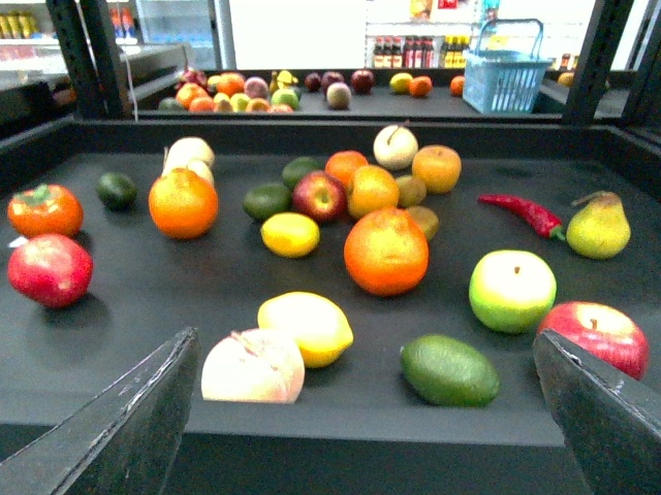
The lemon seen at (289,234) is approximately 0.08 m in width.
Depth-wise, of the large pitted orange seen at (385,252) and the lemon seen at (289,234), the nearer is the large pitted orange.
The estimated distance from the peach seen at (254,368) to the lemon seen at (289,234) is 0.27 m.
